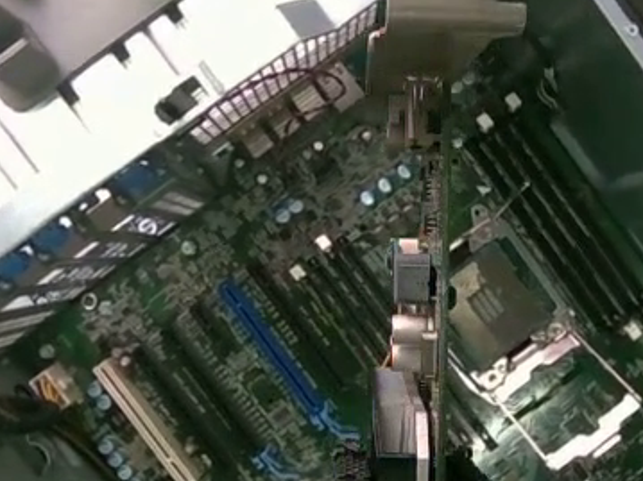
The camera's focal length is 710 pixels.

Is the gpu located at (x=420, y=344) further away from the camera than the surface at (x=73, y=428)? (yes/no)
No.
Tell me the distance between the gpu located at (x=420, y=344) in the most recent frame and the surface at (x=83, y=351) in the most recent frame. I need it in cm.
30.8 centimeters.
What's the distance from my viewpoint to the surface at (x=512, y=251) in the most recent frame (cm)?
40.7 centimeters.
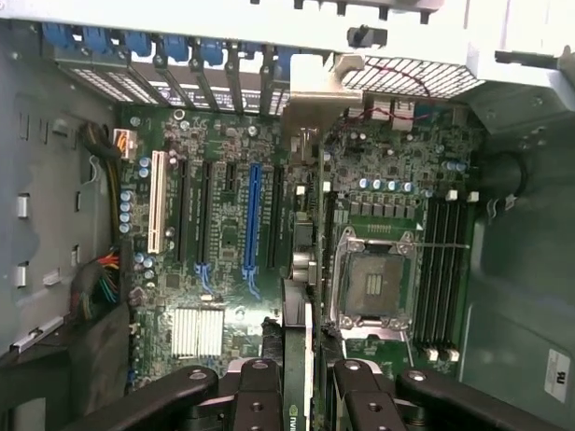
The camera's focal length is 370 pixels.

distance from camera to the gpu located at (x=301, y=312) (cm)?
13.8 centimeters.
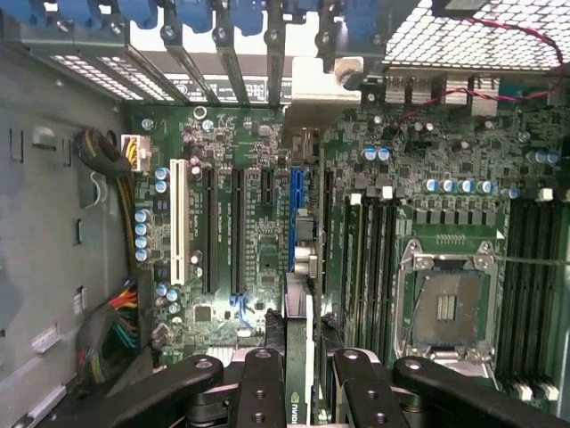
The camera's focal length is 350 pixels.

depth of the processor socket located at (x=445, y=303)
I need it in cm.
26.2 centimeters.
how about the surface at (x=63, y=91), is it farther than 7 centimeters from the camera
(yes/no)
Yes.
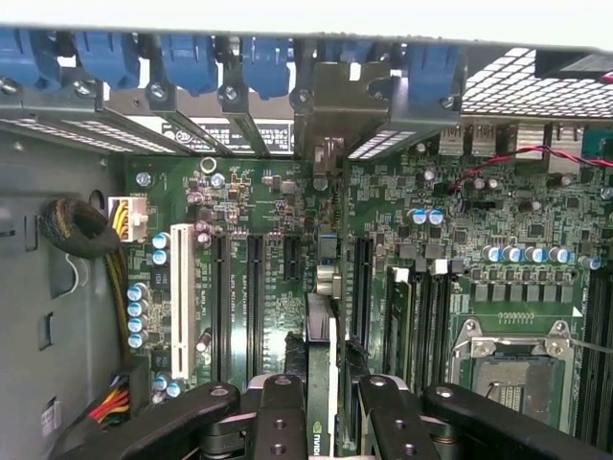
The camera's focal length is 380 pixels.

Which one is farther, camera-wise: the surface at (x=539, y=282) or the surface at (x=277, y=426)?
The surface at (x=539, y=282).
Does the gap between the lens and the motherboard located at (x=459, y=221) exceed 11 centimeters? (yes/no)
Yes.
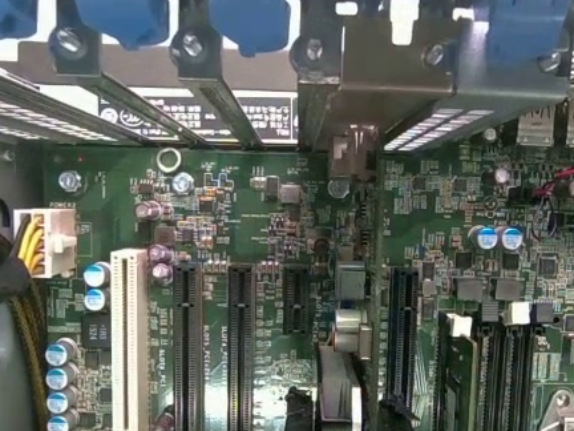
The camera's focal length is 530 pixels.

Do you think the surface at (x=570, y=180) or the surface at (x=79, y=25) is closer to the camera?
The surface at (x=79, y=25).
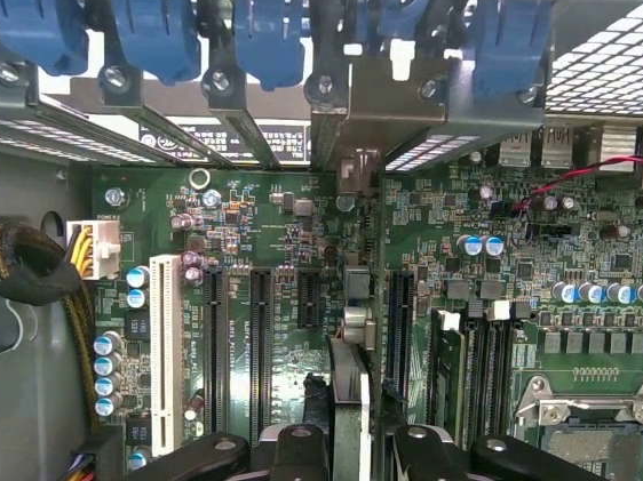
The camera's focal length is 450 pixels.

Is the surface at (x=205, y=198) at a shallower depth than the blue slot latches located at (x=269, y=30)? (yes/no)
No.
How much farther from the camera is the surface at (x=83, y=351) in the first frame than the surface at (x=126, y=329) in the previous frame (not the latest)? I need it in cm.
22.2 centimeters.
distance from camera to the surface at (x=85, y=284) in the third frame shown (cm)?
20.2 centimeters.
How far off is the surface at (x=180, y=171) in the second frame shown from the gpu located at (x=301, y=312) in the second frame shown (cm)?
21.5 centimeters.
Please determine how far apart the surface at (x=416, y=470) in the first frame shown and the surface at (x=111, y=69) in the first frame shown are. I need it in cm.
37.0 centimeters.
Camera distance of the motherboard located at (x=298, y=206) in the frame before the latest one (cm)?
20.0 centimeters.
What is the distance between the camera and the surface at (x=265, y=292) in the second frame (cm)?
33.1 centimeters.
